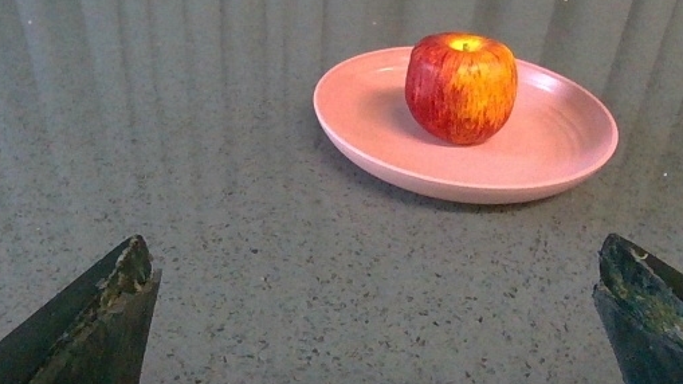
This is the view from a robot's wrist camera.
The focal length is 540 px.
**Question:** Distance the end effector must still advance to come level with the plate at x=358, y=114?
A) 14.5 in
B) 21.0 in
C) 30.4 in
D) 10.1 in
**Answer:** D

**Question:** Along the line the hand is pointing, how far ahead of the fingertips does the apple at x=462, y=87 lie?
A) 1.8 in
B) 4.9 in
C) 8.3 in
D) 3.0 in
**Answer:** C

**Question:** Give the horizontal offset in the image from the fingertips to the apple at x=462, y=87.
A) 3.0 in right
B) 3.0 in left
**Answer:** A

**Question:** Verify: TCP axis passes within 2 in of the plate at x=358, y=114.
A) No
B) Yes
**Answer:** A

